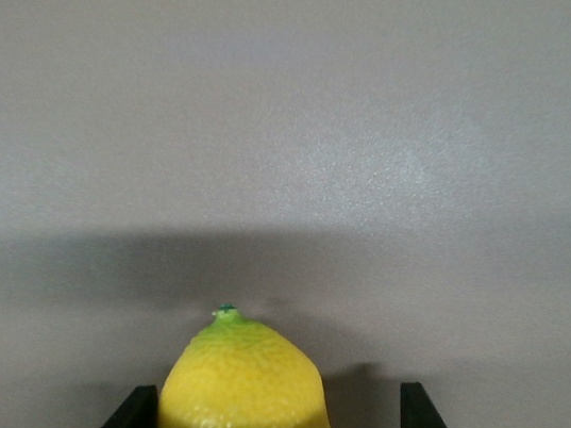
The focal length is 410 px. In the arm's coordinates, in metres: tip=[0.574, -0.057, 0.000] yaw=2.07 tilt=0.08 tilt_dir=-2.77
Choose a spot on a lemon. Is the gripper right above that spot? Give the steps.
Lemon: pixel (249, 409)
Going straight down, the gripper lands at: (280, 390)
Gap right in the picture ≈ -0.007 m
Gap up in the picture ≈ 0.011 m (measured parallel to the ground, though from here the point appears below the landing spot)
Picture right, in the arm's axes = (cos(yaw), sin(yaw)) = (cos(2.07), sin(2.07)) = (-0.479, 0.878)
Picture up, in the arm's axes = (-sin(yaw), cos(yaw)) = (-0.878, -0.479)
Move = gap right × picture right + gap up × picture up = -0.007 × (-0.479, 0.878) + 0.011 × (-0.878, -0.479) = (-0.006, -0.011) m
New position = tip + move = (0.574, -0.057) + (-0.006, -0.011) = (0.568, -0.068) m
Distance to move = √((-0.006)² + (-0.011)²) = 0.013 m
Lined up (within 0.02 m)? 0.013 < 0.02, so yes
